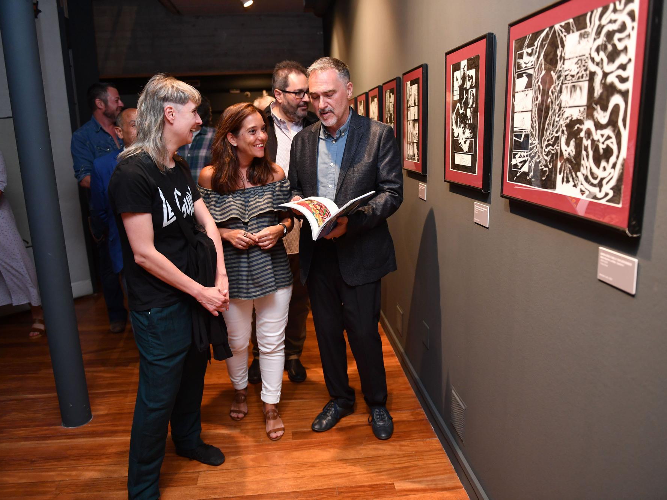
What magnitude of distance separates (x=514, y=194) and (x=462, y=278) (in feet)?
2.16

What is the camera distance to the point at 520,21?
55.9 inches

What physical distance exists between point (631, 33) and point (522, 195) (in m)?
0.58

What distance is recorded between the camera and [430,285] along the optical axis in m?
2.65

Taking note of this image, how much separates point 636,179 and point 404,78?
2.16 metres

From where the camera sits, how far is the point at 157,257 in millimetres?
1815

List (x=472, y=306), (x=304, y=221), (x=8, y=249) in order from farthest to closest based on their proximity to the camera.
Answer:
(x=8, y=249) > (x=304, y=221) > (x=472, y=306)

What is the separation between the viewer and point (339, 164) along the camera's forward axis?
93.0 inches

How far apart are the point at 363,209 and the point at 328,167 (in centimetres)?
34

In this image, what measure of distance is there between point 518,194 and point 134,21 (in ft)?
23.8

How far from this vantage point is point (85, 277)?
17.1 feet

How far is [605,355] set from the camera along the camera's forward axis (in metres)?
1.17

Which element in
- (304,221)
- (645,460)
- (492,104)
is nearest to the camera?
(645,460)

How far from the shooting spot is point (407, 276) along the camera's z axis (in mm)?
3193

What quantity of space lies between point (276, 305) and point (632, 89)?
6.08ft

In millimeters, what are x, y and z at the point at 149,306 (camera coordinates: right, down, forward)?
(-705, 218, 1887)

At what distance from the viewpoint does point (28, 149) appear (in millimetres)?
2478

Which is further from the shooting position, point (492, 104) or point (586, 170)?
point (492, 104)

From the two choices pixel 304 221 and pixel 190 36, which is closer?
pixel 304 221

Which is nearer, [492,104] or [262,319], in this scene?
[492,104]

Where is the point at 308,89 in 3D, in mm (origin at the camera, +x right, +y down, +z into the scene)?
(-116, -756, 2303)

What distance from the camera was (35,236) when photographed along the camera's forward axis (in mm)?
2556

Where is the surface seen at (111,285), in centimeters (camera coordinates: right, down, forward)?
(-186, 30, 414)
